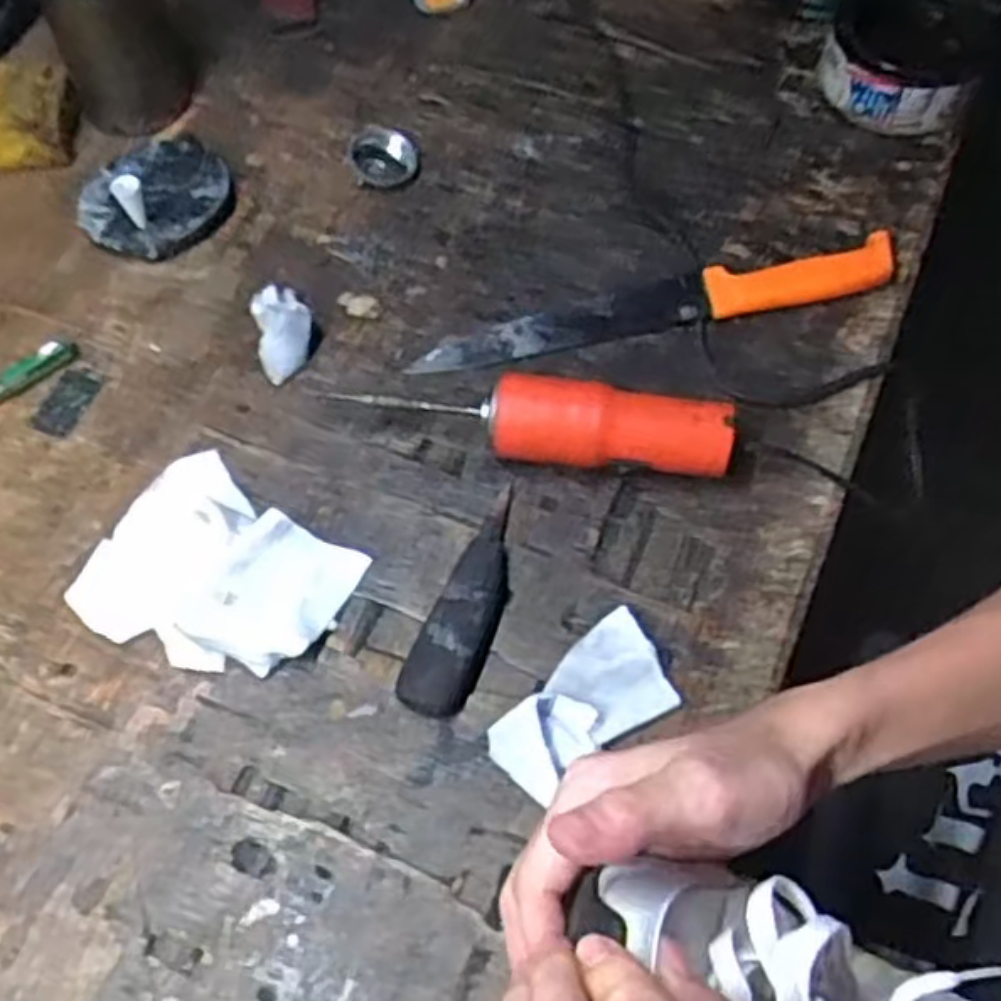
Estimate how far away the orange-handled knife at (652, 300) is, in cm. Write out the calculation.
Opposite edges: (418, 359), (894, 258)
Physical size across the line of sight ≈ 29.0 cm
Size in the image = √((894 − 418)² + (359 − 258)²) = 487 px
Focal length ≈ 1030 px
Depth = focal length × physical size / size in the image = 1030 × 29.0 / 487 = 61.3 cm
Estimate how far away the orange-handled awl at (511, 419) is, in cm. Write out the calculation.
Opposite edges: (325, 396), (736, 434)
Physical size across the line of sight ≈ 22.4 cm
Size in the image = √((736 − 325)² + (434 − 396)²) = 413 px
Depth = focal length × physical size / size in the image = 1030 × 22.4 / 413 = 55.9 cm
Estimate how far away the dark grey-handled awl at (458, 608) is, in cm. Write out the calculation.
Opposite edges: (513, 487), (404, 706)
Physical size across the line of sight ≈ 12.5 cm
Size in the image = √((513 − 404)² + (706 − 487)²) = 245 px
Depth = focal length × physical size / size in the image = 1030 × 12.5 / 245 = 52.6 cm
